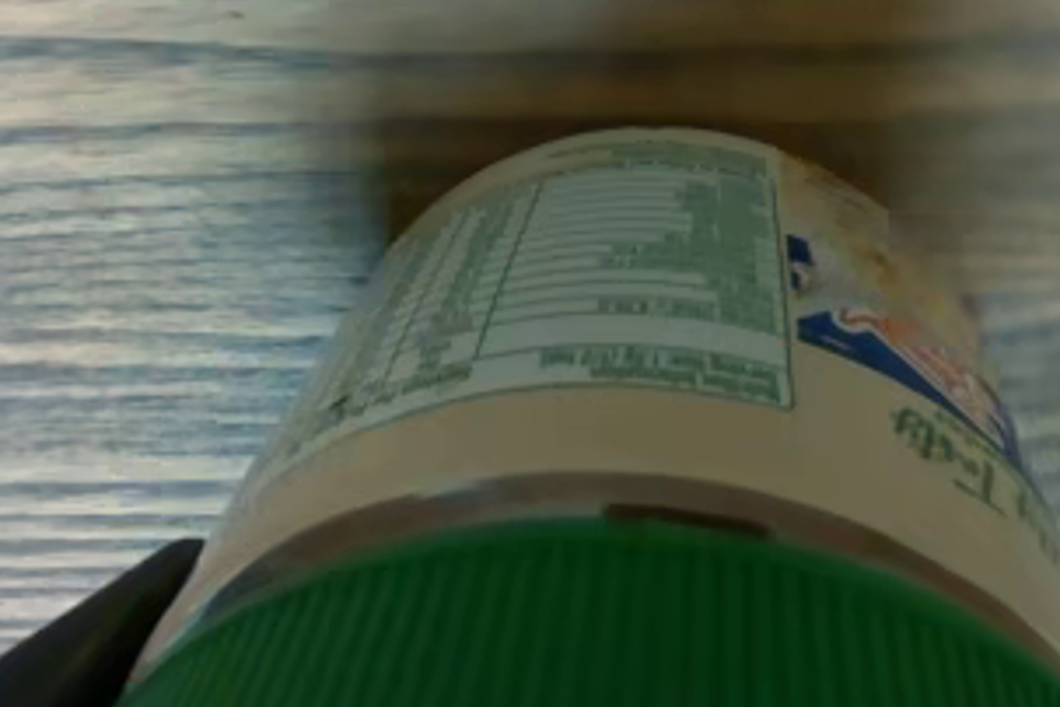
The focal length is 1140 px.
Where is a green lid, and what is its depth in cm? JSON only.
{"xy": [561, 666], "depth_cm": 5.4}
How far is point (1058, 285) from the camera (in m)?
0.118
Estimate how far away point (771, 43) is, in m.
0.110
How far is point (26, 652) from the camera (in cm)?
7.2
